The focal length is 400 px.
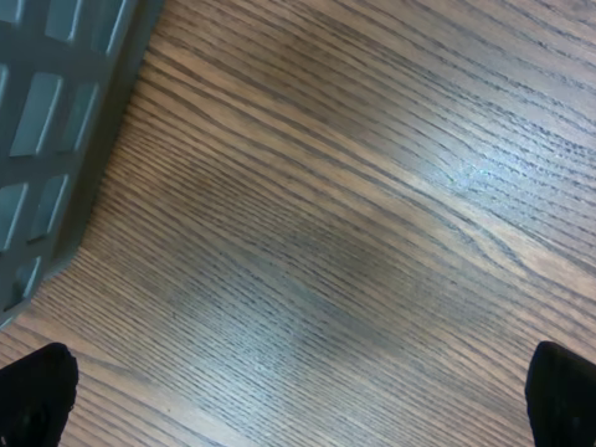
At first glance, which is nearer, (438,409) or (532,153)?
(532,153)

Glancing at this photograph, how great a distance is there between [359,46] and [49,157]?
13.1 cm

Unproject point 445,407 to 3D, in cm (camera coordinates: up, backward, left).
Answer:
(-9.0, -19.6, -7.1)

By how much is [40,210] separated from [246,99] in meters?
0.098

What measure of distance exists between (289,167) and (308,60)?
4.8 centimetres

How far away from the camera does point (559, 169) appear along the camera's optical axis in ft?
0.560

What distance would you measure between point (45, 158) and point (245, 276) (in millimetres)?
100

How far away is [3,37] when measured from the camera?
0.318 ft

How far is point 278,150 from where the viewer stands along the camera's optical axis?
0.612 feet

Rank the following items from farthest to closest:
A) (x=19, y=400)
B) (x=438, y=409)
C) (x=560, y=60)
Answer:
(x=438, y=409) → (x=560, y=60) → (x=19, y=400)

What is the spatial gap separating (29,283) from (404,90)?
0.594 feet

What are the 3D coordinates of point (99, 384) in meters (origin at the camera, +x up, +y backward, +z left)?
(-0.090, -0.223, 0.111)

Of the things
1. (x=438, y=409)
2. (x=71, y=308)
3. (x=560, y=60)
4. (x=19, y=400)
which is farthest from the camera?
(x=71, y=308)

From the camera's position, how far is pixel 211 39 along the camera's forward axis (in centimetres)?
18.2

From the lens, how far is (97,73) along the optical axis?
147 mm

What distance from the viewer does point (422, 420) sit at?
0.199m

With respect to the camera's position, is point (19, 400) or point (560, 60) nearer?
point (19, 400)

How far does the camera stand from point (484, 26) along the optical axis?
166 mm

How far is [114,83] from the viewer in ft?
0.559

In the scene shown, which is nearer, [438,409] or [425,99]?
[425,99]

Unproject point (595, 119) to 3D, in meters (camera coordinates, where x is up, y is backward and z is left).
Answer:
(0.042, -0.166, -0.122)

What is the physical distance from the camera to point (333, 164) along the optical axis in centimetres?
18.4

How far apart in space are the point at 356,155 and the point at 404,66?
42 mm
